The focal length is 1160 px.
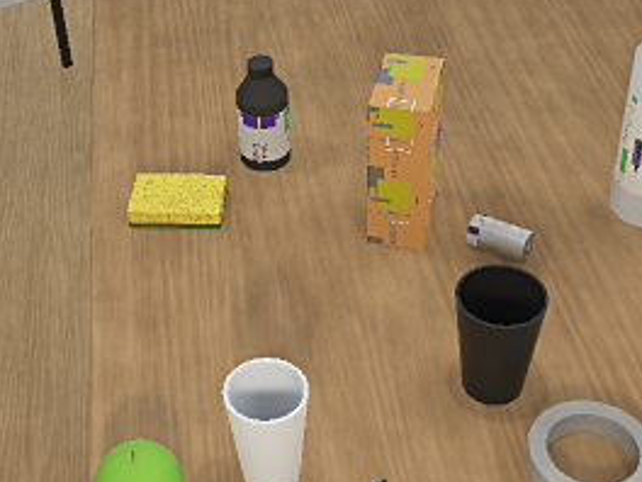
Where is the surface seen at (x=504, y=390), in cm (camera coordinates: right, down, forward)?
(16.2, 13.2, 105.9)

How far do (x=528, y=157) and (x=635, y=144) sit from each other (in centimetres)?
17.0

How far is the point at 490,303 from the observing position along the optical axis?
107.1cm

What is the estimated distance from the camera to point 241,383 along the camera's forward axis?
97.4cm

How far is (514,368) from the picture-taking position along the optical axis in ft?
3.401

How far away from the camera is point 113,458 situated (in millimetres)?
951

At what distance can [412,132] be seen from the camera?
1.133 m

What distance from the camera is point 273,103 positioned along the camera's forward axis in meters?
1.277

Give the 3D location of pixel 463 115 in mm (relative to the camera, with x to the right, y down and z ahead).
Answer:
(169, -152, 1408)

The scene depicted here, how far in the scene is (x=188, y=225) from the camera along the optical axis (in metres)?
1.259

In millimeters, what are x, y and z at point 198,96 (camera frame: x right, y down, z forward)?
(-156, -184, 1453)

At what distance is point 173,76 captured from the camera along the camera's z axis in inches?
58.55

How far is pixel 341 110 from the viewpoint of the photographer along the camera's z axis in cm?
142.2
